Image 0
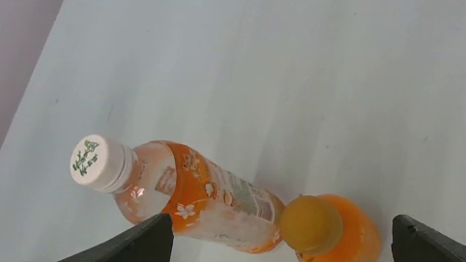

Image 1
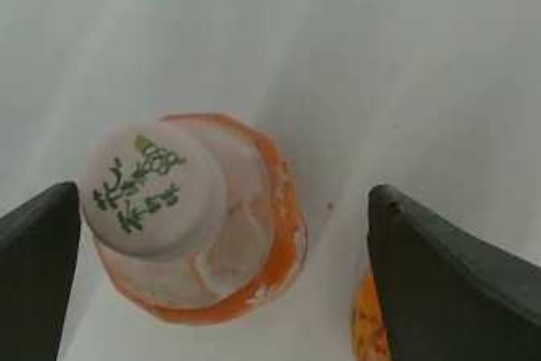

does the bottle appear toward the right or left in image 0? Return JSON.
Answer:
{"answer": "right"}
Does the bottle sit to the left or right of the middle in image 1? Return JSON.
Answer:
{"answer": "left"}
